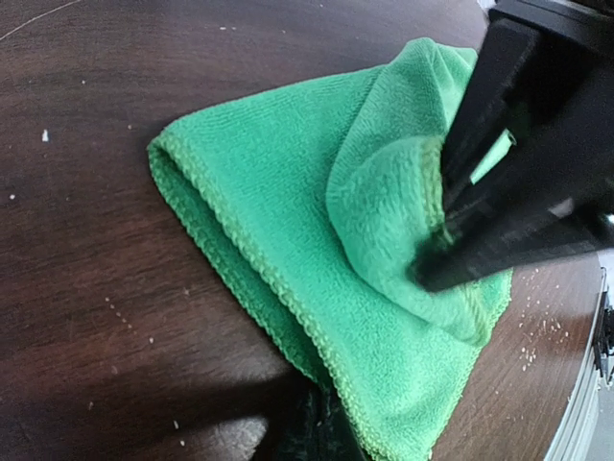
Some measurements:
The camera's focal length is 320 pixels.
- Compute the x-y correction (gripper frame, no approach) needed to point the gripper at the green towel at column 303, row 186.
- left: 0.6 cm / up: 5.8 cm
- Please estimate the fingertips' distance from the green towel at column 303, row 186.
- 7.4 cm
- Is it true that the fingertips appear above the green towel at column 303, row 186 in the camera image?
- no
